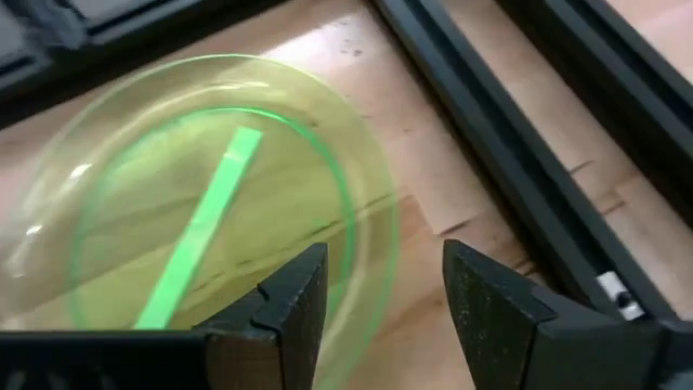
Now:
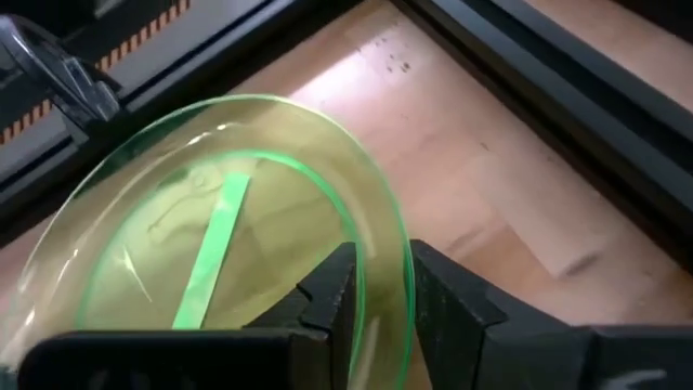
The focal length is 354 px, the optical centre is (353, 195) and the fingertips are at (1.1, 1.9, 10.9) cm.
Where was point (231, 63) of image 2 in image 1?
[202, 16]
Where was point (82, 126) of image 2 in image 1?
[44, 49]
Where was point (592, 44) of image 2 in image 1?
[495, 70]
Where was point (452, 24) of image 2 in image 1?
[399, 28]
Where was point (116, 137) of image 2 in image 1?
[85, 66]
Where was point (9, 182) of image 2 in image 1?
out of view
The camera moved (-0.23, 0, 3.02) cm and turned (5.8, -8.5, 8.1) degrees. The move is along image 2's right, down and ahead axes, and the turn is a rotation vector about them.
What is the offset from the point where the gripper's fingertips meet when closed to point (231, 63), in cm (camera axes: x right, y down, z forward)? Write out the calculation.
Same point in image 1: (202, 16)
Lens distortion: small
Without the rotation = (202, 16) rotated by (-5.8, 8.5, -8.1) degrees = (247, 84)
Parallax in y = 84 - 63 = 21 px
Pixels from centre = 84 - 195 = -111 px
Depth = (focal length * move down - pixels from centre * move ahead) / parallax = (354 * 0 - (-111) * 3.02) / 21 = (0 - (-335.22)) / 21 = 335.22 / 21 = 16.0 cm
Right of the camera = (x - centre x) * depth / focal length = (231 - 353) * 16.0 / 354 = -5.5 cm
Down from the camera = (y - centre y) * depth / focal length = (63 - 195) * 16.0 / 354 = -6.0 cm
From the fingertips = (right, down, depth) - fingertips = (-5.5, -6.0, 16.0) - (1.1, 1.9, 10.9) = (-6.6, -7.9, 5.1) cm
Between the fingers? no
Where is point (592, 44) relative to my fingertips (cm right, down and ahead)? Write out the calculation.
Same point in image 1: (495, 70)
Lens distortion: small
Without the rotation = (495, 70) rotated by (-5.8, 8.5, -8.1) degrees = (536, 79)
Parallax in x = 536 - 592 = -56 px
Pixels from centre = 536 - 353 = 183 px
Depth = (focal length * move right - pixels from centre * move ahead) / parallax = (354 * (-0.23) - 183 * 3.02) / (-56) = (-81.42 - 552.66) / (-56) = -634.08 / (-56) = 11.3 cm
Right of the camera = (x - centre x) * depth / focal length = (592 - 353) * 11.3 / 354 = 7.6 cm
Down from the camera = (y - centre y) * depth / focal length = (44 - 195) * 11.3 / 354 = -4.8 cm
From the fingertips = (right, down, depth) - fingertips = (7.6, -4.8, 11.3) - (1.1, 1.9, 10.9) = (6.5, -6.7, 0.4) cm
Between the fingers? no
